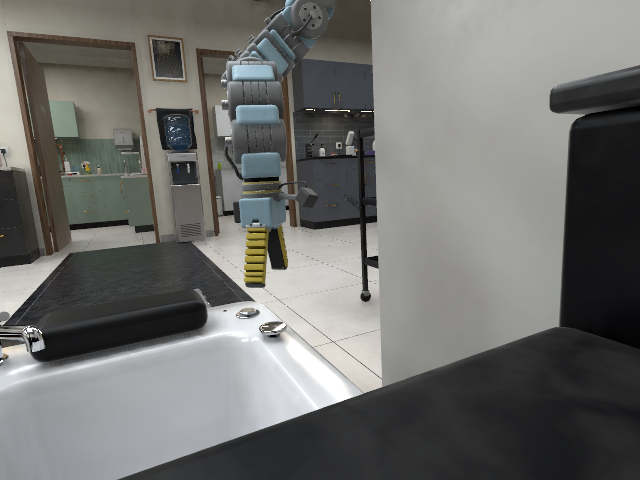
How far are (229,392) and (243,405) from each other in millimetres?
34

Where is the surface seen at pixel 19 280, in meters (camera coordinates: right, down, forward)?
(-2.265, 0.305, 2.855)

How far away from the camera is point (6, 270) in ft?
10.673

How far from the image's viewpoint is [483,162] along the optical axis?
677mm

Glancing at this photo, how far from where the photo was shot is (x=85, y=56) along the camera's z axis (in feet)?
19.495

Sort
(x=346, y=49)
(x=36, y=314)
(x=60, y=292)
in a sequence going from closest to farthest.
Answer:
(x=36, y=314) → (x=60, y=292) → (x=346, y=49)

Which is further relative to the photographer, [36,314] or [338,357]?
[36,314]

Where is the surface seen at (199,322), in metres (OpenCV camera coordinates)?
(-0.215, 0.147, 0.676)

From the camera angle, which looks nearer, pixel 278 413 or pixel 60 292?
pixel 278 413

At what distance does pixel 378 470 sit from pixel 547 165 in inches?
22.44

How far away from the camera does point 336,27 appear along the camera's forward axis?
195.81 inches

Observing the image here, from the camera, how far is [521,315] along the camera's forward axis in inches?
25.41

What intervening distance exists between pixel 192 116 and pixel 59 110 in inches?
130.09

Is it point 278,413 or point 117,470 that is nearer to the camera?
point 278,413

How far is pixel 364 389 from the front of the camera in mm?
1160

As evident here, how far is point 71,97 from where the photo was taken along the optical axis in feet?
20.806

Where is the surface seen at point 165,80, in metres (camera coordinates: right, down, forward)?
(-1.691, -1.745, 4.146)

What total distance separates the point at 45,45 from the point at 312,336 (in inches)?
248.65

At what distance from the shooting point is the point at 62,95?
628.4cm

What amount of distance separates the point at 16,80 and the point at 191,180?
5.880 ft

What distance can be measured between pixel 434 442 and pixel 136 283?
2745 millimetres

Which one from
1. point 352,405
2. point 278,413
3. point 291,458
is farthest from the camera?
point 278,413

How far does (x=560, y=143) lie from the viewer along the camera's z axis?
55.3 cm
